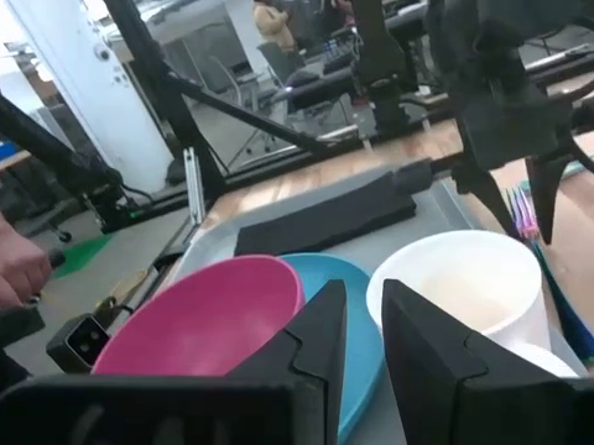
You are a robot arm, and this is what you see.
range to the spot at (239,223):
0.594 metres.
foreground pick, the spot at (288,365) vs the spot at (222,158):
The spot at (288,365).
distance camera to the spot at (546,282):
0.298 metres.
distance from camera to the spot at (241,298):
0.334 metres.
